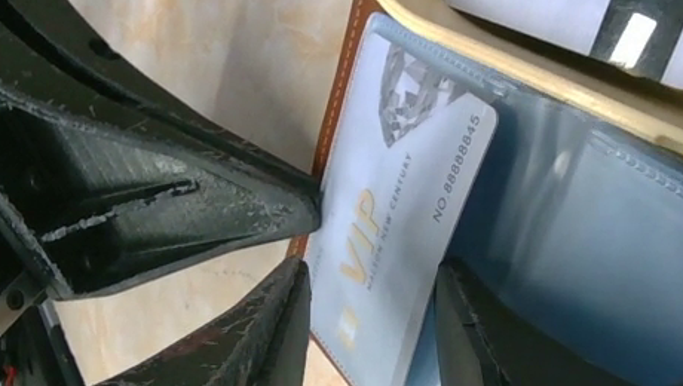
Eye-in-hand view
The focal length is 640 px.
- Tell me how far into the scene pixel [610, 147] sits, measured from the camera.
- 11.0 cm
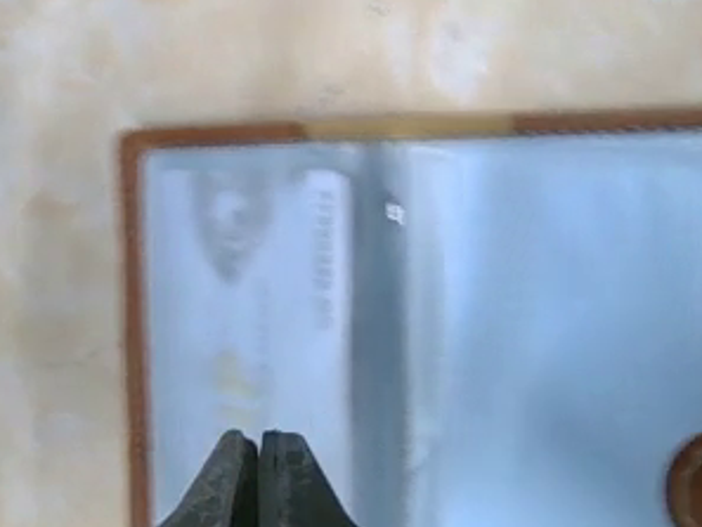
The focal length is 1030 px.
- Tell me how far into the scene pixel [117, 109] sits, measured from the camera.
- 23.8 cm
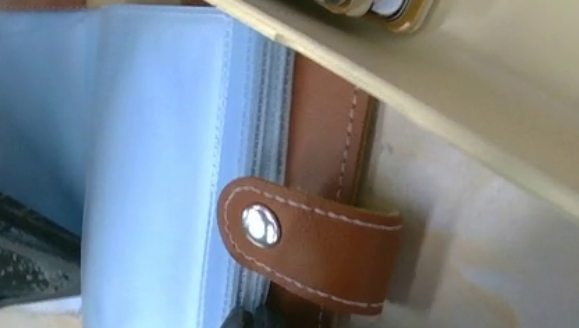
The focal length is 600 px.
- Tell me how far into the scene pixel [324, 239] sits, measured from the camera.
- 11.8 cm
